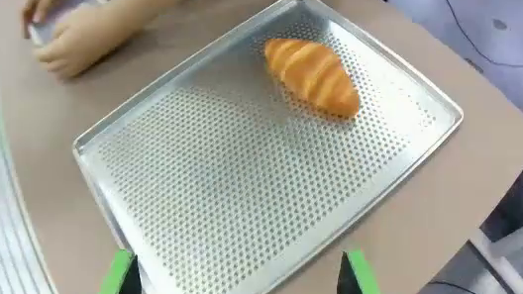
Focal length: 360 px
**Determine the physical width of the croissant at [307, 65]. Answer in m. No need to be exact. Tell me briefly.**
The croissant at [307, 65] measures 0.07 m across.

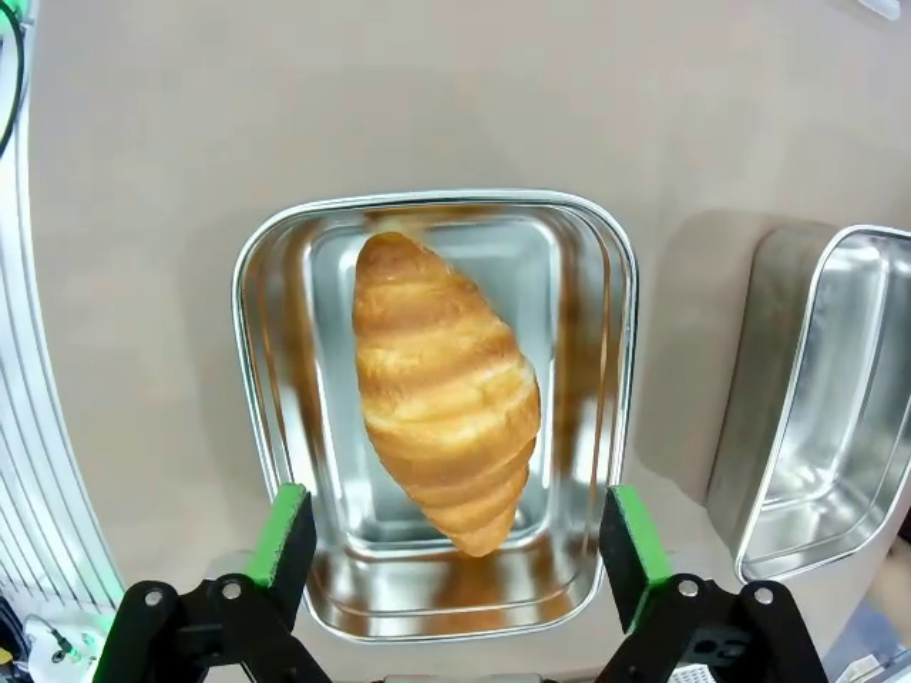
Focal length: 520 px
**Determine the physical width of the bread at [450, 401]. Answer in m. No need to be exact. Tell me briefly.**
The bread at [450, 401] measures 0.06 m across.

